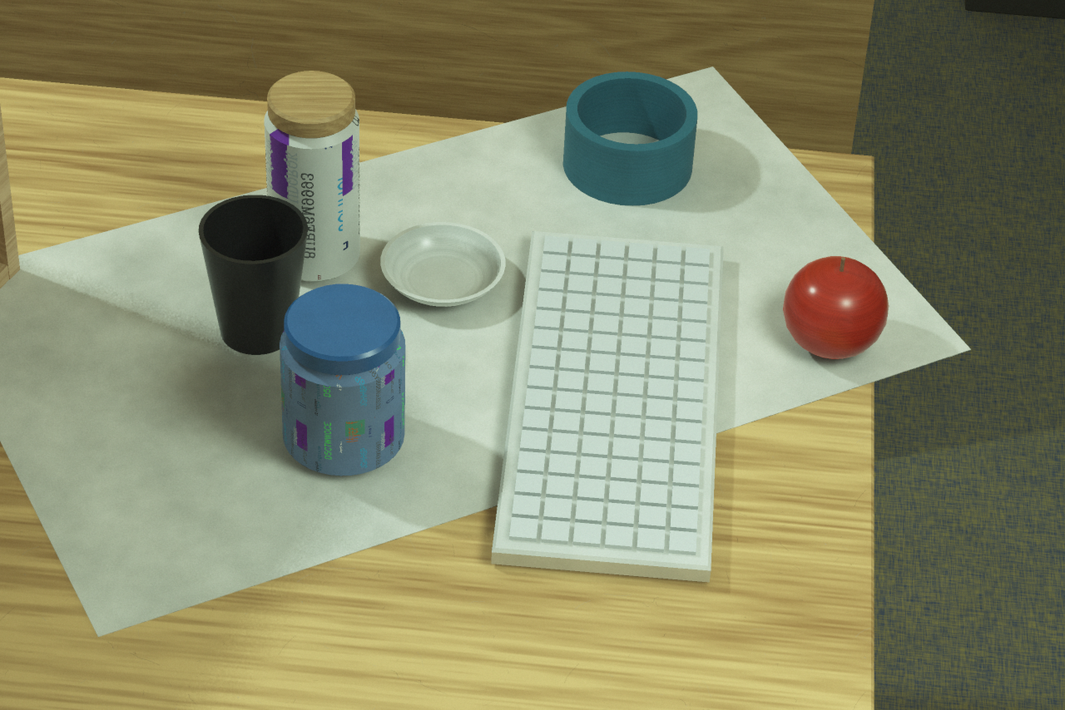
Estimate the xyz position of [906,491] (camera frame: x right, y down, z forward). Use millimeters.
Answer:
(358, 131, 2513)

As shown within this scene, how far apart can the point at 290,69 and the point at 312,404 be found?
2.458ft

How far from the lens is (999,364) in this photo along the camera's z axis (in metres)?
2.654

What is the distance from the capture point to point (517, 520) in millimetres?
1568

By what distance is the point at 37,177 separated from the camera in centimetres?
182.0

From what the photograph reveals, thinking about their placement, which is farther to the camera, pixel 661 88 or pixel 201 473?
pixel 661 88

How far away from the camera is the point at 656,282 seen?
5.694 feet

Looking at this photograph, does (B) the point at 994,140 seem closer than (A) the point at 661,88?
No

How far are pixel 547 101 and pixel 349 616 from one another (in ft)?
2.715

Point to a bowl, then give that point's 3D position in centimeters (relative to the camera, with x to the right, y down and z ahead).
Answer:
(443, 263), at (-6.0, -6.1, 176.1)

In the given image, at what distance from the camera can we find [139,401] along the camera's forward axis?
5.434 feet

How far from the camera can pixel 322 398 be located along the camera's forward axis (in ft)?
5.131

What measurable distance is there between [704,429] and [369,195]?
325 mm

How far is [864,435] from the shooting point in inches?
65.35

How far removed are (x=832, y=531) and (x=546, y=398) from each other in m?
0.198

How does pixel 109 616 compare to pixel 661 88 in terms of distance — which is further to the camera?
pixel 661 88

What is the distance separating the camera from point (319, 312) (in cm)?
157.5

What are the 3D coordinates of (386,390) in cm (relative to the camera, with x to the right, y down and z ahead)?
(-8.8, 2.1, 157.4)
